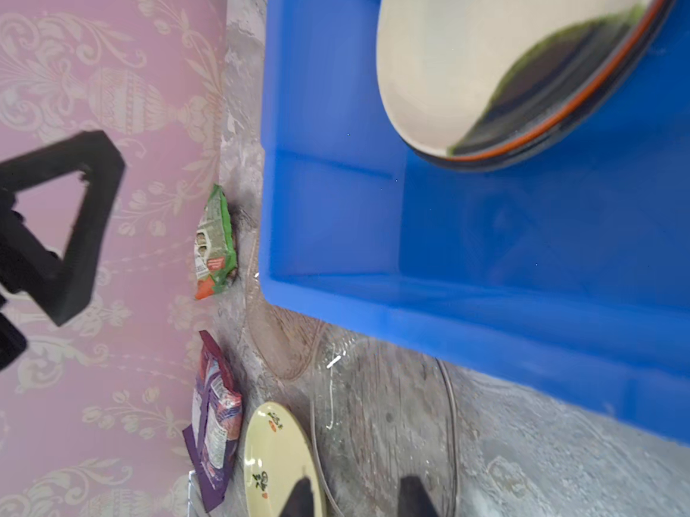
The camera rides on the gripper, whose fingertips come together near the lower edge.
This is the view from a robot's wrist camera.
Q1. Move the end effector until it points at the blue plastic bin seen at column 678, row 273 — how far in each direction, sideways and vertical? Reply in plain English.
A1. The in-plane displacement between the gripper axis and the blue plastic bin amounts to 12.2 centimetres to the right and 2.0 centimetres up.

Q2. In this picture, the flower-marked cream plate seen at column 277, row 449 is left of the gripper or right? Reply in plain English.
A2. To bring the tool in line with the flower-marked cream plate seen at column 277, row 449, nudge it left.

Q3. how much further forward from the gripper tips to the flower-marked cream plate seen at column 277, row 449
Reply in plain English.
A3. For the fingertips to be even with the flower-marked cream plate seen at column 277, row 449, the arm must advance 22.2 centimetres.

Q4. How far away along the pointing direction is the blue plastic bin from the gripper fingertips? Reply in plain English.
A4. The along-axis distance from the fingertips to the blue plastic bin works out to 7.0 centimetres.

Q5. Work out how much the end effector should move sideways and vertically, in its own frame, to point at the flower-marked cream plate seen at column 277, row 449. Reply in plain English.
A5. The in-plane displacement from the gripper axis to the flower-marked cream plate seen at column 277, row 449 amounts to 7.3 centimetres to the left and 24.2 centimetres down.

